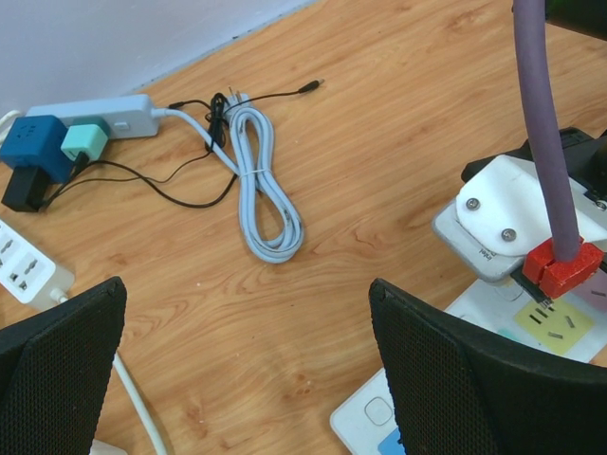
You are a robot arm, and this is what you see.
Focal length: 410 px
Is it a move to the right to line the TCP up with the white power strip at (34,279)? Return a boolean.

false

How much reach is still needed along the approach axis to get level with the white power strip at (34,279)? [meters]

Something like 0.139 meters.

